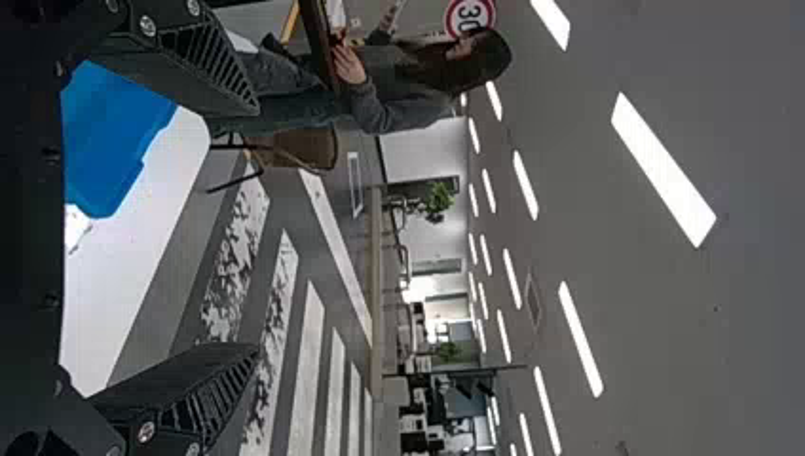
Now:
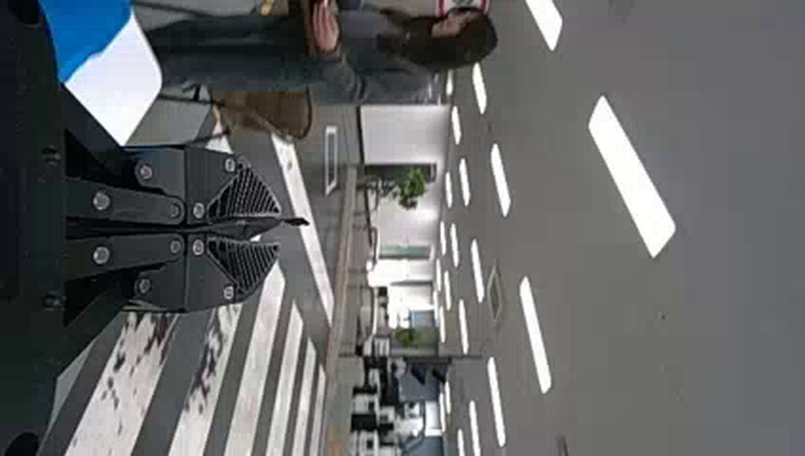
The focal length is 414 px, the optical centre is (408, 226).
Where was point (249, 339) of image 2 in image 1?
[296, 369]
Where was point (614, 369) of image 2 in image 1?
[668, 367]
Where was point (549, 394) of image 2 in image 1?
[602, 397]
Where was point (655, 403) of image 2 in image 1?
[719, 400]
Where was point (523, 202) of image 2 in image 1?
[552, 205]
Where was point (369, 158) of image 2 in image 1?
[391, 177]
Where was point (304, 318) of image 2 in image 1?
[345, 341]
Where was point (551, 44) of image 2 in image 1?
[562, 44]
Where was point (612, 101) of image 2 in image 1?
[631, 96]
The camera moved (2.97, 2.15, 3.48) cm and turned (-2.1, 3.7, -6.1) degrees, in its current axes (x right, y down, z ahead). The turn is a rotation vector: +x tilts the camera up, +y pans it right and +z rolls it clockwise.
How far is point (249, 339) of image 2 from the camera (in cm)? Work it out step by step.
In image 1: (296, 369)
Lens distortion: small
With the camera's turn undone = (296, 369) rotated by (2.1, -3.7, 6.1) degrees = (254, 341)
Disparity in x = 254 - 249 = 5 px, too small to triangulate
Depth ≈ 321.4 cm
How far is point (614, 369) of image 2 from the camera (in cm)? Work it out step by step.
In image 1: (668, 367)
Lens distortion: small
With the camera's turn undone = (668, 367) rotated by (2.1, -3.7, 6.1) degrees = (615, 370)
Disparity in x = 615 - 614 = 1 px, too small to triangulate
Depth ≈ 283.3 cm
